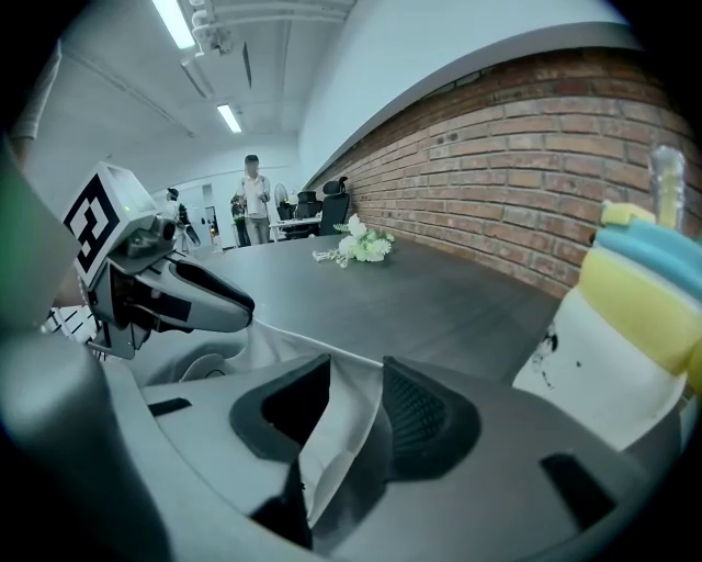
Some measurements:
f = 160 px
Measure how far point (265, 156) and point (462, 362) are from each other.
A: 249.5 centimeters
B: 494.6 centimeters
B
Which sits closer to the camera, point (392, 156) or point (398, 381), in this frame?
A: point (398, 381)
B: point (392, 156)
A
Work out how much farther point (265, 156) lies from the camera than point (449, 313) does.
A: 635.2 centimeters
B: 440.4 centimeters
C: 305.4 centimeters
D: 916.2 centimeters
C
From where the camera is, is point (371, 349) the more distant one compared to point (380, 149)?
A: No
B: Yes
A
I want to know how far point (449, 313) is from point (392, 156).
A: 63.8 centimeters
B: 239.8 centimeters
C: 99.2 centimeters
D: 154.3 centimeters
C
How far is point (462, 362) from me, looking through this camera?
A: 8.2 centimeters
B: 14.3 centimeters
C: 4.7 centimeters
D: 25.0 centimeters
B
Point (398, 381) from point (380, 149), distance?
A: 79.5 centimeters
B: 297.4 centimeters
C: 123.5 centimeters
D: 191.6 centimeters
C
